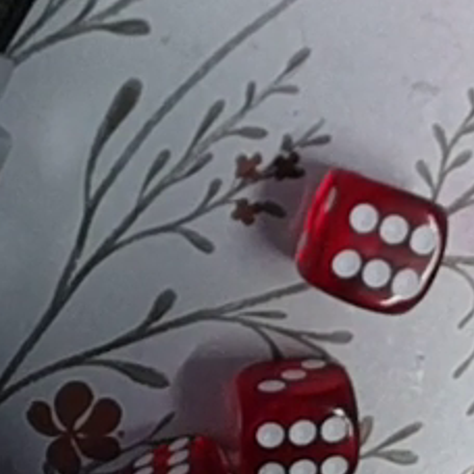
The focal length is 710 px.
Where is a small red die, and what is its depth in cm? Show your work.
Position in the image: (373, 235)
Edge pixels: (350, 303), (392, 187)
Size in the image = sqrt((392 - 350)^2 + (303 - 187)^2) = 123 px
Physical size: about 1.5 cm
Distance from the camera = focal length * physical size / size in the image = 710 * 1.5 / 123 = 8.7 cm
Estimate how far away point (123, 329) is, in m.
0.102
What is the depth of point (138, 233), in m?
0.100
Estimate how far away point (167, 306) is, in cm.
10.2
